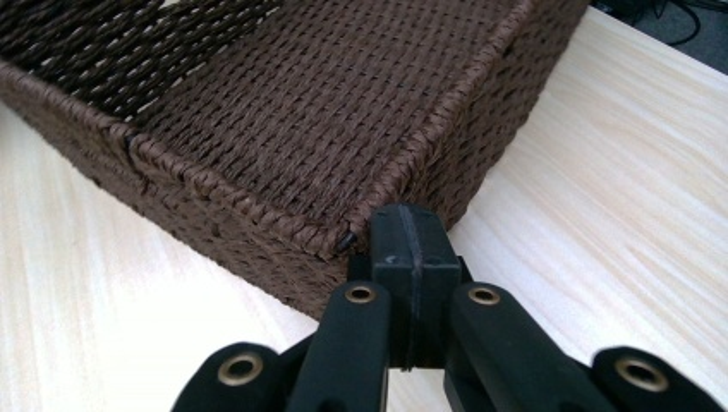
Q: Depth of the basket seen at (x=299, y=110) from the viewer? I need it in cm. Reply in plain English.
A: 28.7 cm or so.
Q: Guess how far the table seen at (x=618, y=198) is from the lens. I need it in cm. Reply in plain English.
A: It's 23.6 cm away.
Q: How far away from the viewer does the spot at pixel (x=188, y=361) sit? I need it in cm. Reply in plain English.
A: I'd say 20.1 cm.
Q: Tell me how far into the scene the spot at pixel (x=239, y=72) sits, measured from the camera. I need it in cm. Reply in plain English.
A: The camera is 31.7 cm from the spot at pixel (x=239, y=72).
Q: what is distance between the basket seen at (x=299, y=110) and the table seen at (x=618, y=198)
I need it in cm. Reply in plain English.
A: I get 22.8 cm.
